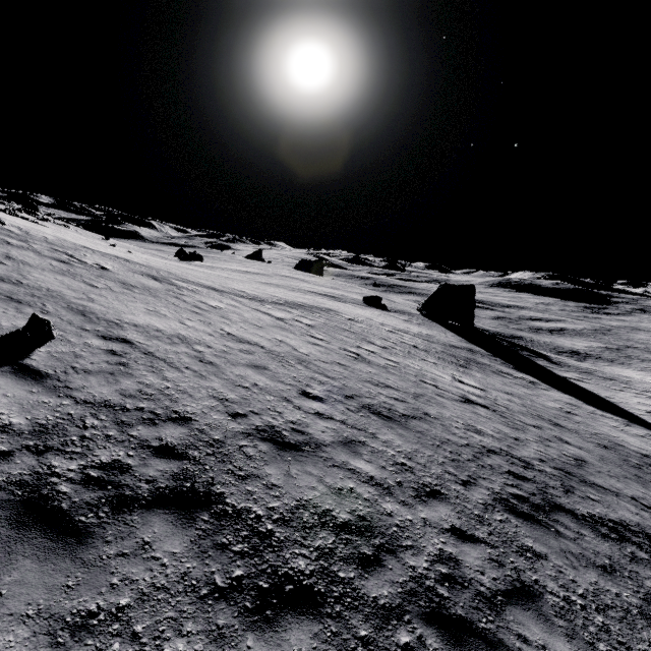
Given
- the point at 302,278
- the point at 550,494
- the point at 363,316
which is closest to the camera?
the point at 550,494

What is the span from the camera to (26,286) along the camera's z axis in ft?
35.1

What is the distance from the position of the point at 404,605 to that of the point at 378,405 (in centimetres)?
647

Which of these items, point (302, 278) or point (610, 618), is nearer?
point (610, 618)

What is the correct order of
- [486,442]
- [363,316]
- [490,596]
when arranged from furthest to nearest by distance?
1. [363,316]
2. [486,442]
3. [490,596]

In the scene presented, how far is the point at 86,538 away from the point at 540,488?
10.5m

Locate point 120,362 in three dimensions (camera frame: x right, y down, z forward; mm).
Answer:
(-5274, 955, 8375)

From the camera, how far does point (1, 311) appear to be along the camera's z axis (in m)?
8.65

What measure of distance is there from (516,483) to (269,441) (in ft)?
22.9

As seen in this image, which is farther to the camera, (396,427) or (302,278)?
(302,278)

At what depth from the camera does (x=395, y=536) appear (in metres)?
5.84

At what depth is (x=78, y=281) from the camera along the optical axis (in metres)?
13.0

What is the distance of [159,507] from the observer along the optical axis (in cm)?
497

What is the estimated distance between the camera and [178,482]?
5.50 meters

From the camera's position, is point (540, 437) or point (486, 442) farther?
point (540, 437)

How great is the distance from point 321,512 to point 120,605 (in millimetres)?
3129

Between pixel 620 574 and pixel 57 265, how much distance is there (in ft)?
67.5

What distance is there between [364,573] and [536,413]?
15217 millimetres

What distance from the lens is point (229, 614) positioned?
395cm

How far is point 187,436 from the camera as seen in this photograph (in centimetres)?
660

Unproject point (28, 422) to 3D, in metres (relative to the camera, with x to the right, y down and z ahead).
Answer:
(-5.10, 1.67, 5.60)

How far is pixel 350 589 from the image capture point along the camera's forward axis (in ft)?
15.4

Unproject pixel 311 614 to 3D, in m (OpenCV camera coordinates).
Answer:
(-0.18, 3.76, 4.23)
